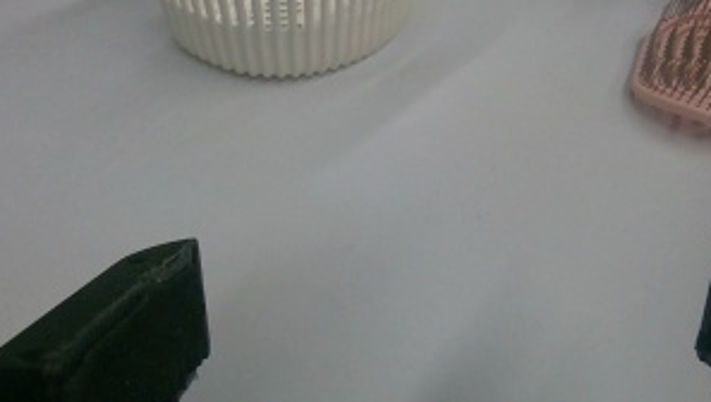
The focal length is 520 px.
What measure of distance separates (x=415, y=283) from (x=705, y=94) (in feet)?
0.683

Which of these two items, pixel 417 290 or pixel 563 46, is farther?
pixel 563 46

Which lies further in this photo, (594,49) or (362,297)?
(594,49)

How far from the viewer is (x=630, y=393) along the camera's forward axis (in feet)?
0.572

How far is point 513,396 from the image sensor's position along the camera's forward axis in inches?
6.84

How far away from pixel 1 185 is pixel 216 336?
0.393 ft

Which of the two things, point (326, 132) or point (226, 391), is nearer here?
point (226, 391)

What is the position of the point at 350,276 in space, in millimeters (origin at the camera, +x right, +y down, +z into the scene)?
(-1, 30, 204)

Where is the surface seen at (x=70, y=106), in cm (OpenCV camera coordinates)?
(-13.5, -4.5, 26.4)

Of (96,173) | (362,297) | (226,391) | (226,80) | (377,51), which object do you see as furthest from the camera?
(377,51)

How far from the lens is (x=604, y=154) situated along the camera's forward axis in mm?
256

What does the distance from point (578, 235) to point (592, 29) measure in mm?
180

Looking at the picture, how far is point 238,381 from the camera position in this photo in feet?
0.579

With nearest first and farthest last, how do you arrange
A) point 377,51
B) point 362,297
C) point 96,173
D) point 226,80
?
point 362,297 < point 96,173 < point 226,80 < point 377,51

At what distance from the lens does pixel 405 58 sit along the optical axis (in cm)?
30.2

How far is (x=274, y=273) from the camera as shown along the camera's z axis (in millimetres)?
205

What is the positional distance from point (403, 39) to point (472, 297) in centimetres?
17.8

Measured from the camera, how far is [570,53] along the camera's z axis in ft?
1.030

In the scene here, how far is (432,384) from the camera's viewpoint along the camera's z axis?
176 mm

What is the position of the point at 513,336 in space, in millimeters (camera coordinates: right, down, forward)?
(60, 51, 189)

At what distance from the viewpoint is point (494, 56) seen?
0.307m

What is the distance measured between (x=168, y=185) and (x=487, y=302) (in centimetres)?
14.3

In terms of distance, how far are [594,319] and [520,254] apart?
39mm
